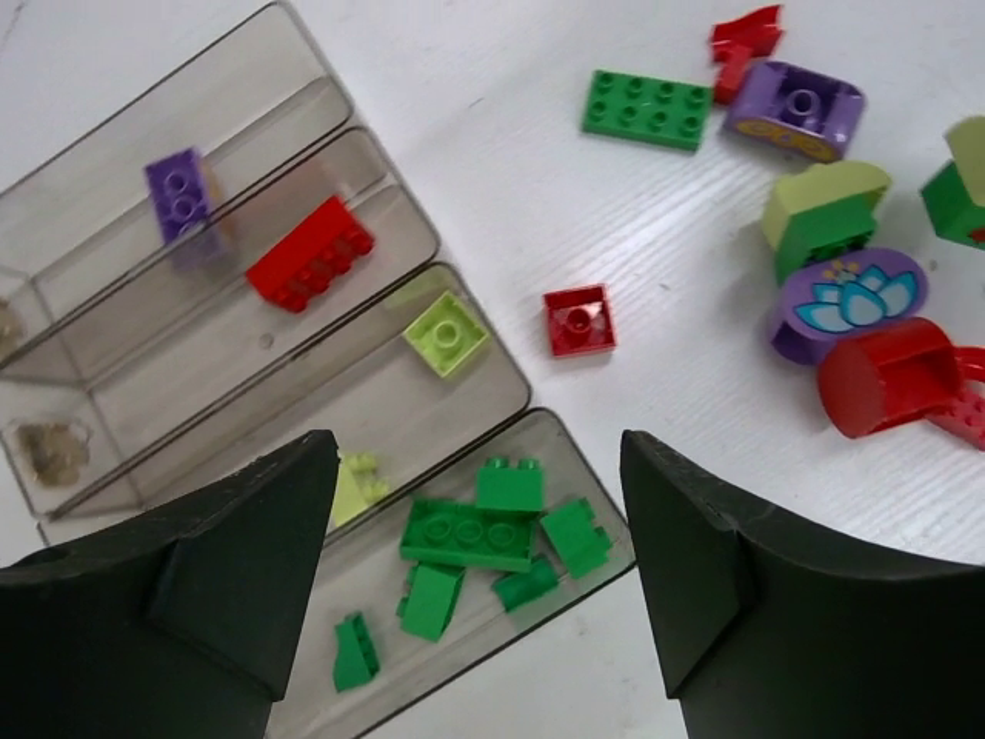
- Suppose a grasp at the current spot misses the yellow-green lego seen at x=819, y=185. Seen from the camera, which side of the yellow-green lego seen at x=819, y=185 did the empty grasp land on, left or right?
= left
- Would pulling the yellow-green lego seen at x=819, y=185 to the right bring it closer to the centre of the photo?
= no
